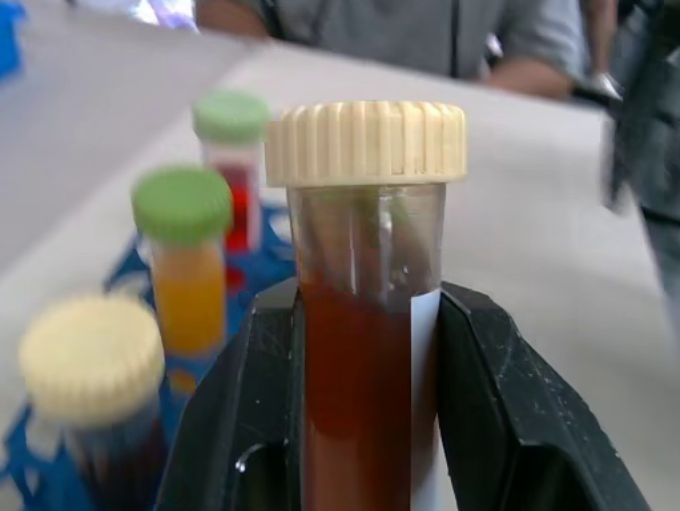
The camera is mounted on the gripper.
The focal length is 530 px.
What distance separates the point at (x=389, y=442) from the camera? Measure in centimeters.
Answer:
8.6 cm
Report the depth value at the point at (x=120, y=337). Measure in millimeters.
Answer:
131 mm
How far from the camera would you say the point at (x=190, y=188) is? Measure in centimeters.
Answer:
18.5 cm
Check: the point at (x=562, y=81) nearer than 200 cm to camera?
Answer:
yes
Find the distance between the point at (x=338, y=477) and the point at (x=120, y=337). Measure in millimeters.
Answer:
72 mm
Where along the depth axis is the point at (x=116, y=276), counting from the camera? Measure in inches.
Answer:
10.0 in
